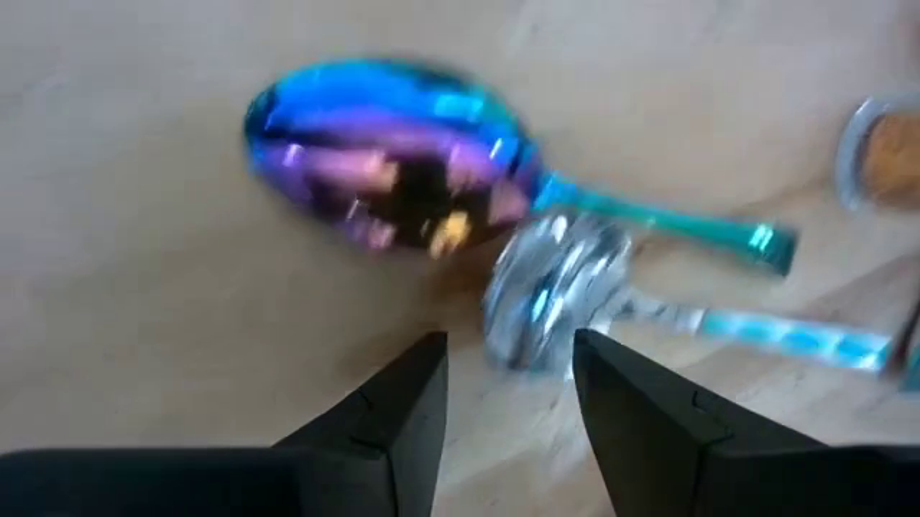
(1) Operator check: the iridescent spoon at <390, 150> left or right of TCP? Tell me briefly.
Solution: Compared with the jaws, the iridescent spoon at <390, 150> is off to the left.
